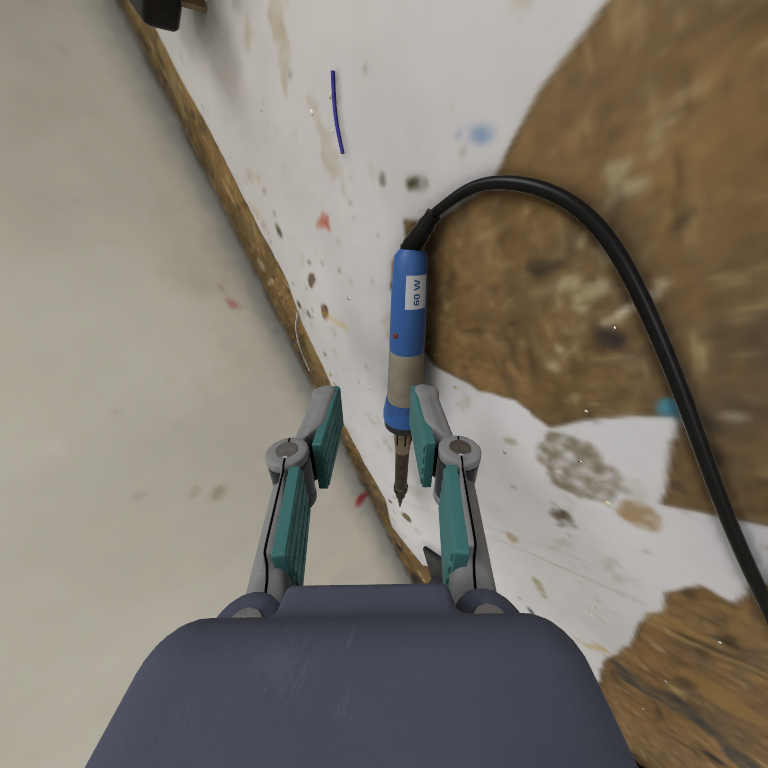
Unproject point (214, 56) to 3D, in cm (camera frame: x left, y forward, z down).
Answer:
(12.0, 20.1, -23.2)

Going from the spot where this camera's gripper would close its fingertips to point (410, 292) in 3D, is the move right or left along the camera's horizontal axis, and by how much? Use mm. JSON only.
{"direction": "right", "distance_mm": 18}

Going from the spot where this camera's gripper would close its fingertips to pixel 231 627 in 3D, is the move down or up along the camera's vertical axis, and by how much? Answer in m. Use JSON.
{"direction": "down", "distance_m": 0.022}

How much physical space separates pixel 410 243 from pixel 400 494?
0.205m

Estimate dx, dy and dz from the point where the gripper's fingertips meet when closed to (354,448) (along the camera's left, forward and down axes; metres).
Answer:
(0.032, 0.214, 0.061)

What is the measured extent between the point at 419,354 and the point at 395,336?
0.020 meters

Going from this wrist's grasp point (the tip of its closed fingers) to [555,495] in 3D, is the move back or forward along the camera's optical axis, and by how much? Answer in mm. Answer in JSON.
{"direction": "forward", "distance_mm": 35}

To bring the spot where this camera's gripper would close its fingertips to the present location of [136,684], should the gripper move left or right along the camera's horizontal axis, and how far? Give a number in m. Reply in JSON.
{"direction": "left", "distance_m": 0.031}

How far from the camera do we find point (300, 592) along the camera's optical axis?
54 millimetres

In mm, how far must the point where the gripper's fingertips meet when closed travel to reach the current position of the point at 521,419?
87

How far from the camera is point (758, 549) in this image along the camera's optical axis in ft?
0.371

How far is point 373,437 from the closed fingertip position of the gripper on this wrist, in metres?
0.170

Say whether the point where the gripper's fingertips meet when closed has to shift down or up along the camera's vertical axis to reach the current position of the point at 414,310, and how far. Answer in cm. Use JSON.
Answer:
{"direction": "up", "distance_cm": 5.9}

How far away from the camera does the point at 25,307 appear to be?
21.0 centimetres

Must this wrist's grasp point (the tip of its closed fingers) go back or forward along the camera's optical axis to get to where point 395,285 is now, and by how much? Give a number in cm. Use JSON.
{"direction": "forward", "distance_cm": 2.1}

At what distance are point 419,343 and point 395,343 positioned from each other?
15 millimetres

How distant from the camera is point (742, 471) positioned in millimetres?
106

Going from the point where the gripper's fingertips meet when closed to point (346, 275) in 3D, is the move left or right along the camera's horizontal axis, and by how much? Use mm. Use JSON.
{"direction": "left", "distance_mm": 24}

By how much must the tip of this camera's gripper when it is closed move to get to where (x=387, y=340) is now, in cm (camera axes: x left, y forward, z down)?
(-0.7, 7.7, -5.1)

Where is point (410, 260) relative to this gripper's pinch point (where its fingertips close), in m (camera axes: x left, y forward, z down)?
(-0.018, 0.011, -0.082)
